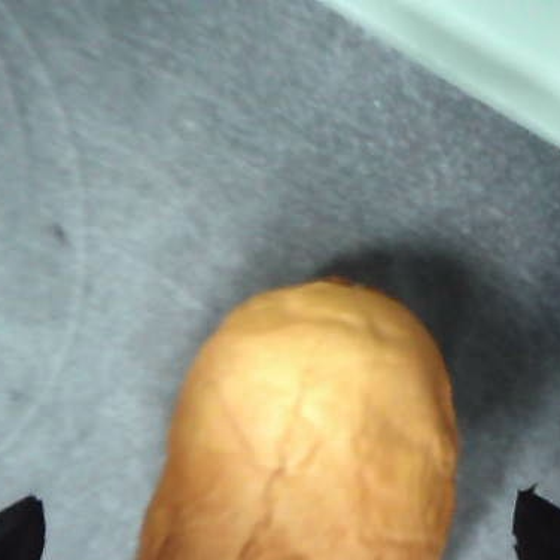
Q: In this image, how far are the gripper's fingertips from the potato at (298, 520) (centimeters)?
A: 1.9 cm
